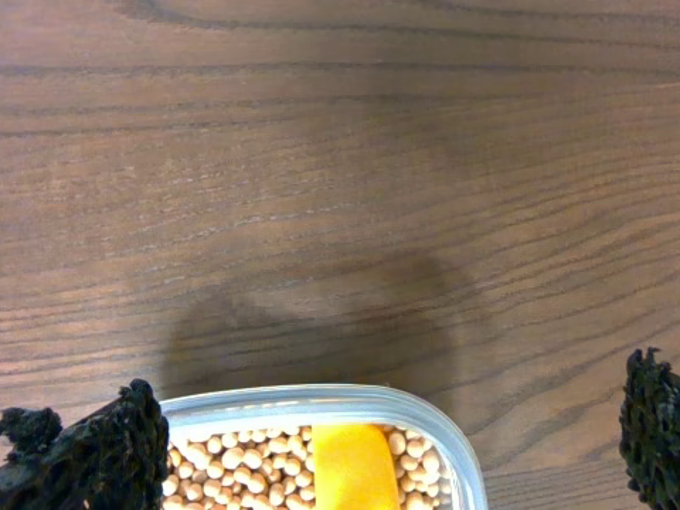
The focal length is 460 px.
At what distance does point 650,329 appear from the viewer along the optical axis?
0.23 metres

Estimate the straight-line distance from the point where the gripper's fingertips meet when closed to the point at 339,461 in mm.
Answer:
88

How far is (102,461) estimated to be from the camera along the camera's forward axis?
80mm

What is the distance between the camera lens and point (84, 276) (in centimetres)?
23.9

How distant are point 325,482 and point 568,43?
0.24 m

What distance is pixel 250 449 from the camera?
17.9 cm

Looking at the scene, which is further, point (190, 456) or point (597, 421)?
point (597, 421)

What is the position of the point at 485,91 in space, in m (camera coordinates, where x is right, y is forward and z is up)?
(0.076, 0.233, 0.086)

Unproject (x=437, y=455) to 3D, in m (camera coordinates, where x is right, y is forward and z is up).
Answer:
(0.039, 0.180, -0.080)

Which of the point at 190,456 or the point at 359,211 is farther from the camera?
the point at 359,211

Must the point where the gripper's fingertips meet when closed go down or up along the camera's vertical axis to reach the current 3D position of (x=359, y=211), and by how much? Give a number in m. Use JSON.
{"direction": "up", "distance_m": 0.056}

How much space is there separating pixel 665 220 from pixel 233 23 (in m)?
0.25

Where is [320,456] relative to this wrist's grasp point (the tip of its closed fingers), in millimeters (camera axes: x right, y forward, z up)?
(-15, 82, -42)

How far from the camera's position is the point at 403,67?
23.5 centimetres

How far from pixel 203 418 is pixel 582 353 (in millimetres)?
188

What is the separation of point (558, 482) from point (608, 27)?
0.24m

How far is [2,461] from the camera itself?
23.9 cm

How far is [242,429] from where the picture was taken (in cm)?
16.4

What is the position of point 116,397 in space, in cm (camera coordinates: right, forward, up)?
(-11.0, 23.8, -7.1)

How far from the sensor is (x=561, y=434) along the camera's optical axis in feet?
0.76

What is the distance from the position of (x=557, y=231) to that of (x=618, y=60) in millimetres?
98

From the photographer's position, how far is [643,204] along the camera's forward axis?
0.23 meters

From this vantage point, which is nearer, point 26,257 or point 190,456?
point 190,456

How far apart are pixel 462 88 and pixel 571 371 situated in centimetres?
15.9

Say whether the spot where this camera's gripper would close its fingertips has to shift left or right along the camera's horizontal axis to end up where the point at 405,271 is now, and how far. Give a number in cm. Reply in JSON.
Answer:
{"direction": "right", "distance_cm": 2.6}
